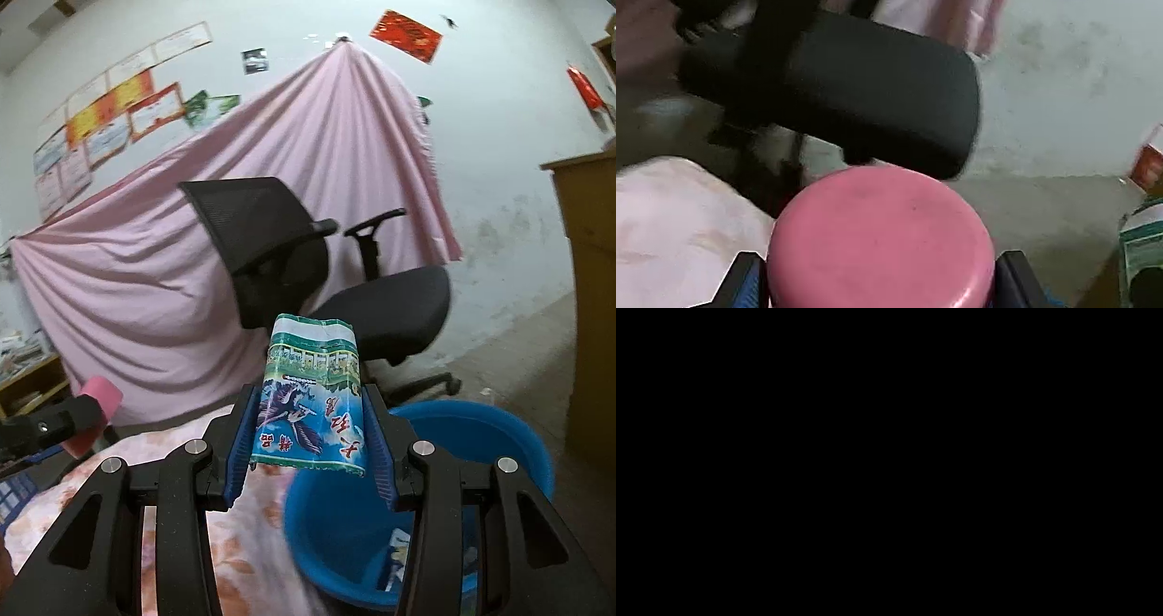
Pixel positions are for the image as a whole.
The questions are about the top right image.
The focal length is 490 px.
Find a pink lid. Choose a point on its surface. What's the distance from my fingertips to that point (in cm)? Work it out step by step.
Where the fingertips would meet: at (874, 263), depth ~ 13.1 cm
Pink lid: at (883, 286), depth ~ 10.1 cm
Forward = object depth - fingertip depth = 10.1 - 13.1 = -3.0 cm
Right of the fingertips ~ 0.2 cm
Down from the fingertips ~ -0.3 cm
Distance = sqrt(forward**2 + right**2 + down**2) = sqrt((-3.0)**2 + 0.2**2 + (-0.3)**2) = 3.0 cm
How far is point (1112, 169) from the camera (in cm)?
198.2
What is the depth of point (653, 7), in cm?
88.2
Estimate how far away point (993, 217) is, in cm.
144.8
